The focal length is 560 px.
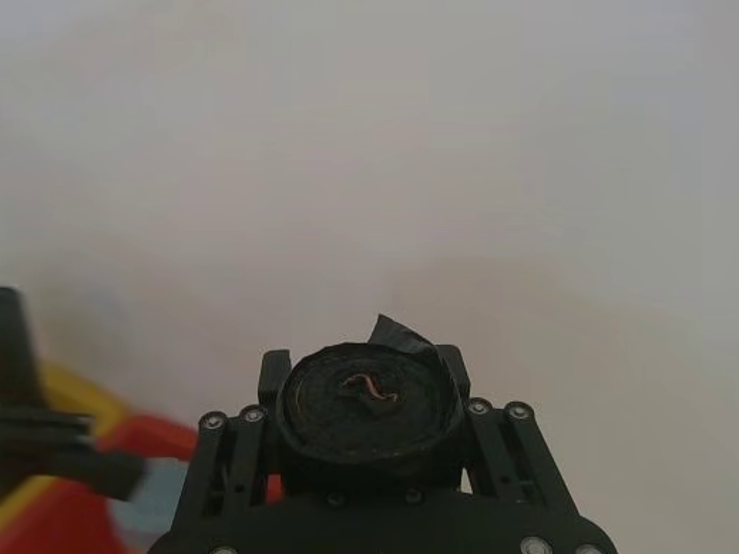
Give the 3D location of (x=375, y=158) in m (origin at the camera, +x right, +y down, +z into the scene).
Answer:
(0.002, -0.051, 0.241)

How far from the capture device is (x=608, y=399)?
24.7cm

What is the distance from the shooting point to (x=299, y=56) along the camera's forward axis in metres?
0.234

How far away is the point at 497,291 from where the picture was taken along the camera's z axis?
0.245m

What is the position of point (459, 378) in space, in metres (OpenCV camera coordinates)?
(0.024, 0.027, 0.153)

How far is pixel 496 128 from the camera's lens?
21.5 cm

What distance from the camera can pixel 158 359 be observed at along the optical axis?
370 millimetres

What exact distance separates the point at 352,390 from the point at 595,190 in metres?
0.126

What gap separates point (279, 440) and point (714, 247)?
16.7cm

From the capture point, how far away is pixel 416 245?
0.251 meters

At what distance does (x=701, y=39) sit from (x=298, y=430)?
0.170m

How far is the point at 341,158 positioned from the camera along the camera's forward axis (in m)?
0.248

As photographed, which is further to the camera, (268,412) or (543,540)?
(268,412)

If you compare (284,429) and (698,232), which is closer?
(284,429)

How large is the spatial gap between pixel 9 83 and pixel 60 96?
0.042 metres

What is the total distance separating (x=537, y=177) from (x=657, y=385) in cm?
10.0

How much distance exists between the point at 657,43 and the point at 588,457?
17.9 cm

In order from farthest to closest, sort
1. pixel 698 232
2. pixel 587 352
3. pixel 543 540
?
pixel 587 352 → pixel 698 232 → pixel 543 540

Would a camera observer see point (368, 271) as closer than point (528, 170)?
No

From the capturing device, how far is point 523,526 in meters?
0.107

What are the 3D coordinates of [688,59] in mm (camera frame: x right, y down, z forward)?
(102, -70, 182)

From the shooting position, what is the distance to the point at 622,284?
222mm

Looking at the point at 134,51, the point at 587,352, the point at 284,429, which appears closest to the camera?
the point at 284,429
